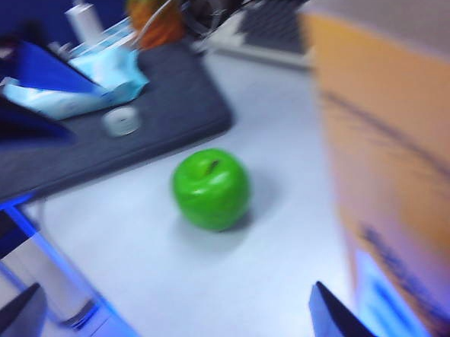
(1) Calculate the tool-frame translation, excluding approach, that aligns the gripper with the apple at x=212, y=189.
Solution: Right 0.6 cm, then down 11.5 cm.
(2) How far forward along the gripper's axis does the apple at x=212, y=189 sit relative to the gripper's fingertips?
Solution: 19.6 cm.
